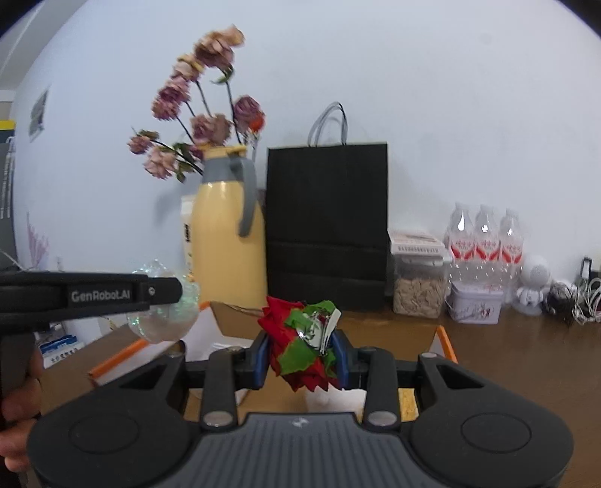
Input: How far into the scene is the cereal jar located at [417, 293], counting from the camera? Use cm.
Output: Around 49.4 cm.
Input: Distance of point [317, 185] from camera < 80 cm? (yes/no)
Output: Yes.
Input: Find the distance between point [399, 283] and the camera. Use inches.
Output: Around 20.0 in.
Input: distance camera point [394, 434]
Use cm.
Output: Around 5.0 cm.
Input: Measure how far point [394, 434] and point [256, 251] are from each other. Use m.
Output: Around 0.448 m.
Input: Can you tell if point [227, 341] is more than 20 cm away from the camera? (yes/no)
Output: Yes.
